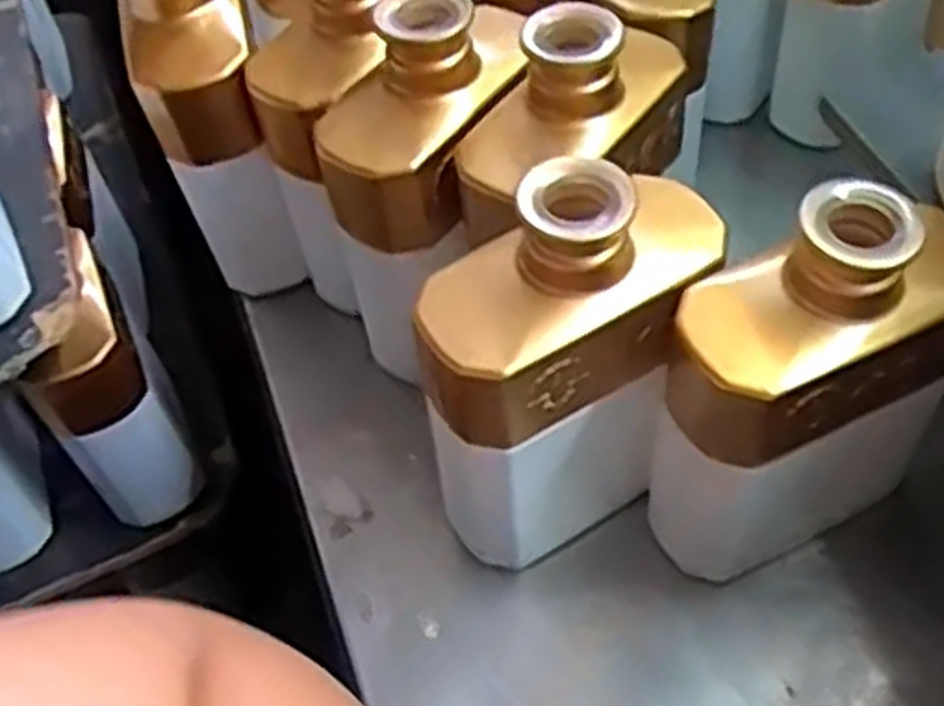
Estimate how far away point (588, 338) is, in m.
0.373
